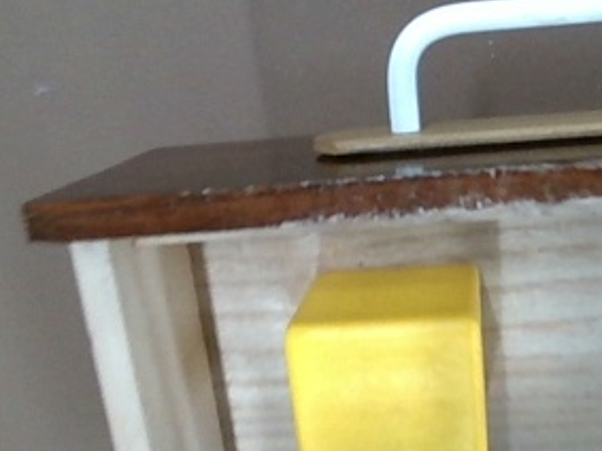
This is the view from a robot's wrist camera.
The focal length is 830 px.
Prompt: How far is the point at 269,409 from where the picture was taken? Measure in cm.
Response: about 25 cm

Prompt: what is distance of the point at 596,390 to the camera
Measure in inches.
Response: about 9 in

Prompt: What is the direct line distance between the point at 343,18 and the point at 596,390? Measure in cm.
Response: about 17 cm

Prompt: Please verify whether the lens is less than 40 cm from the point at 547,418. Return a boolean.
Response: true

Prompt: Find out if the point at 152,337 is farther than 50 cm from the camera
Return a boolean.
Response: false

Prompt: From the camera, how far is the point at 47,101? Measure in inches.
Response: about 14 in

